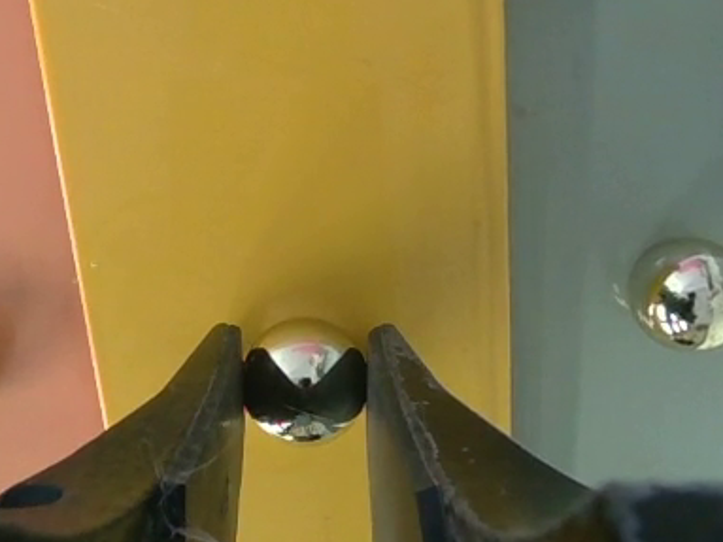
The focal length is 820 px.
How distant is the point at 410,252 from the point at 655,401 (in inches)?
2.89

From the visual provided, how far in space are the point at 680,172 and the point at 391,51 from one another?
0.226 feet

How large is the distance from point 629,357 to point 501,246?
0.163 ft

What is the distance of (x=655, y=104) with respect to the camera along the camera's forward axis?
16.4 centimetres

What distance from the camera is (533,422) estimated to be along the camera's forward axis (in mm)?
182

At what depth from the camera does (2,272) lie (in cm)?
15.3

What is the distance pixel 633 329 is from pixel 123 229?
0.107 metres

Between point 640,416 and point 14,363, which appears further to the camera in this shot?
point 640,416

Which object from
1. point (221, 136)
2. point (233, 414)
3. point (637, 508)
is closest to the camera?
point (637, 508)

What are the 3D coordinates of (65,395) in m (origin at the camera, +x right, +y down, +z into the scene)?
(-0.060, 0.025, 0.161)

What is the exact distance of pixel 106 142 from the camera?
0.447ft

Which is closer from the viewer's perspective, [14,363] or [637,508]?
[637,508]

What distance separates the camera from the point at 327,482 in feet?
0.516

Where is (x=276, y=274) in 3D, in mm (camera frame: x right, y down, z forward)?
(-15, 1, 145)

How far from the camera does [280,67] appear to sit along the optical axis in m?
0.137

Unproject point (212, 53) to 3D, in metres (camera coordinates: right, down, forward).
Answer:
(-0.025, -0.037, 0.135)

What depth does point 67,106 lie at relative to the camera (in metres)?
0.134

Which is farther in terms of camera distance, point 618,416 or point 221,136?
point 618,416

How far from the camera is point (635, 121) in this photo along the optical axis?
0.165 metres

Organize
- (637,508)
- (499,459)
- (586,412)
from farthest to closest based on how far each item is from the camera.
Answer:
(586,412), (499,459), (637,508)

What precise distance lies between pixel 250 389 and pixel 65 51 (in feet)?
0.212

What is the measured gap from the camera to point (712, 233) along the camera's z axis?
173 mm

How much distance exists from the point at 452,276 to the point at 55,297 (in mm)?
76
